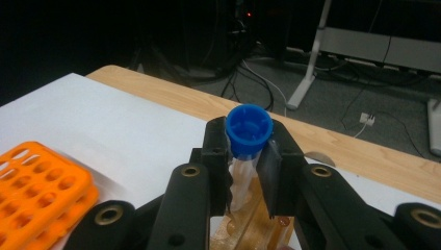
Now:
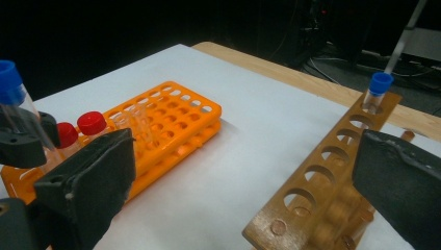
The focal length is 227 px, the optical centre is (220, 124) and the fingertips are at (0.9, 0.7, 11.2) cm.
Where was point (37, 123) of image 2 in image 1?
out of view
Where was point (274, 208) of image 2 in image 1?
out of view
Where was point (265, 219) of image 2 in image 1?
out of view
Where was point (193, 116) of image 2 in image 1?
[45, 199]
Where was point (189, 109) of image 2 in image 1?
[43, 187]
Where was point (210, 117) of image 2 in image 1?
[71, 195]
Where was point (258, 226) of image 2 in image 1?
out of view
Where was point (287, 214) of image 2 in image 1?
out of view
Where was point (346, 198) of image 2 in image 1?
out of view
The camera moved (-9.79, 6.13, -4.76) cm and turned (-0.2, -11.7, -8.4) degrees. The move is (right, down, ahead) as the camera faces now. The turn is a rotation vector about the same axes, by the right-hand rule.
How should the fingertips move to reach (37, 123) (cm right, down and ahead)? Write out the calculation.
Match in image 1: out of view, so can't triangulate
Estimated depth: about 14.7 cm
Right of the camera = (x - centre x) * depth / focal length = (37 - 220) * 14.7 / 227 = -11.9 cm
Down from the camera = (y - centre y) * depth / focal length = (123 - 124) * 14.7 / 227 = -0.1 cm
From the fingertips = (right, down, depth) - fingertips = (-11.9, -0.1, 14.7) - (0.9, 0.7, 11.2) = (-12.8, -0.8, 3.5) cm
Between the fingers? no
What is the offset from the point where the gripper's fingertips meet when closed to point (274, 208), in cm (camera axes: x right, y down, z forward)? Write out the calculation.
Match in image 1: out of view, so can't triangulate
Estimated depth: about 16.1 cm
Right of the camera = (x - centre x) * depth / focal length = (274 - 220) * 16.1 / 227 = 3.8 cm
Down from the camera = (y - centre y) * depth / focal length = (208 - 124) * 16.1 / 227 = 6.0 cm
From the fingertips = (right, down, depth) - fingertips = (3.8, 6.0, 16.1) - (0.9, 0.7, 11.2) = (2.9, 5.3, 4.9) cm
Between the fingers? no
